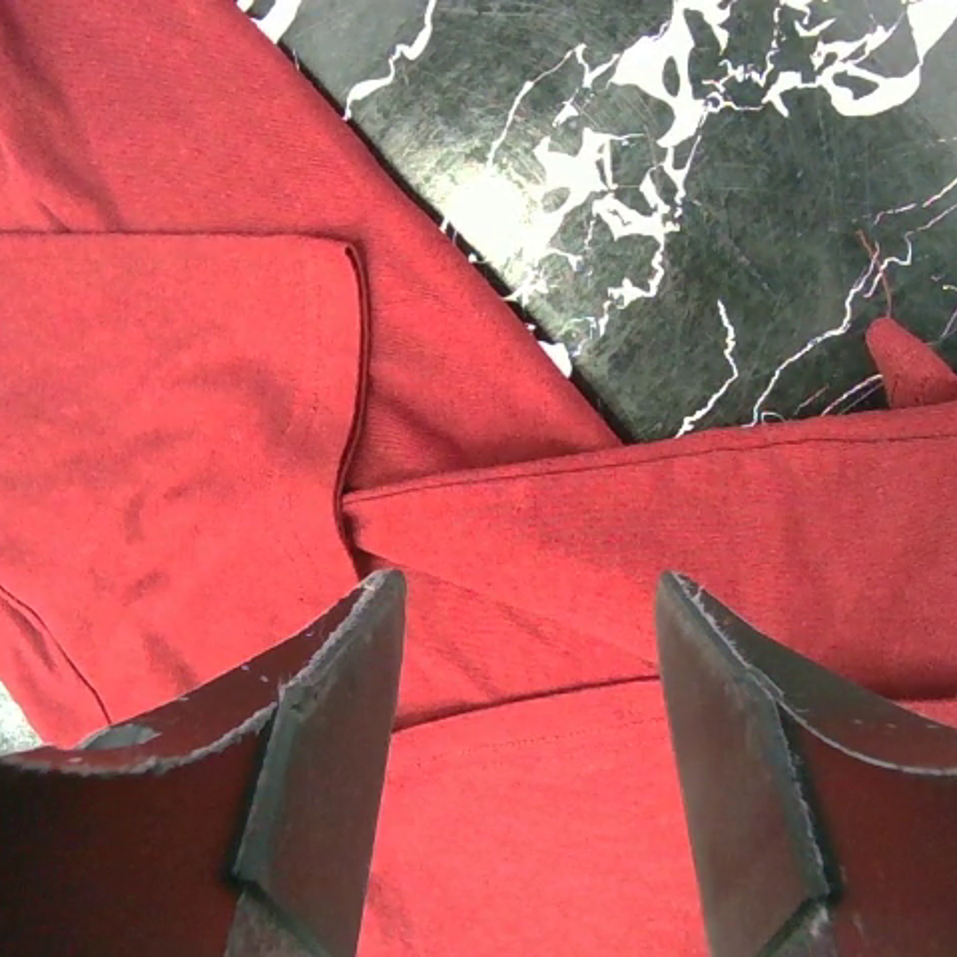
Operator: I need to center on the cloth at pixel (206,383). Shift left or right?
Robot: left
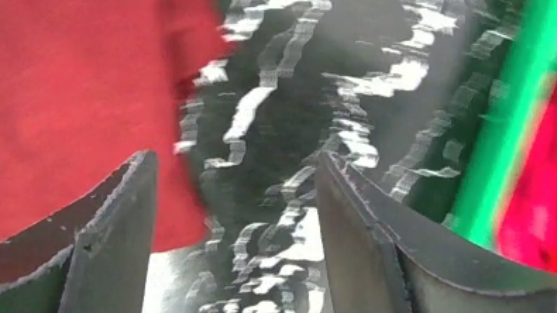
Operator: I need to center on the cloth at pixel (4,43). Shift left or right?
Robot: left
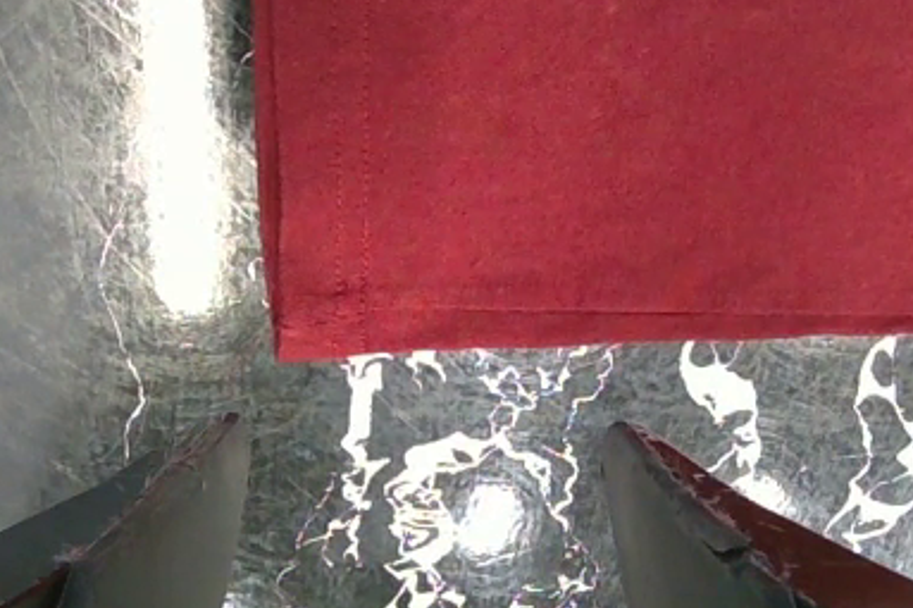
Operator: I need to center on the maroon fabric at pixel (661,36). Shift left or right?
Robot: right
